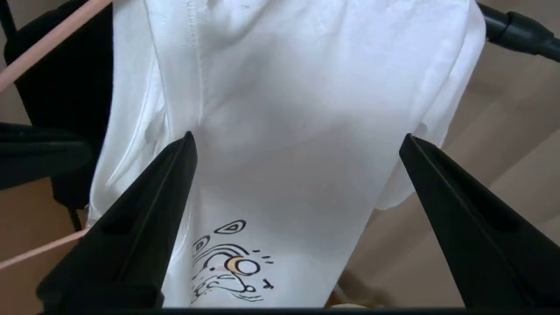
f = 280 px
The point at column 536, row 37 and the point at column 1, row 249: how much farther off is the second one?
Options: 139.1 cm | 16.2 cm | 67.9 cm | 33.1 cm
-> 67.9 cm
does the point at column 516, row 28 sit closer to the lens than the point at column 9, row 218 does
Options: Yes | No
-> Yes
How far from the camera would you say the point at column 15, row 241 is?
Options: 97.7 cm | 144.6 cm | 66.0 cm
-> 97.7 cm
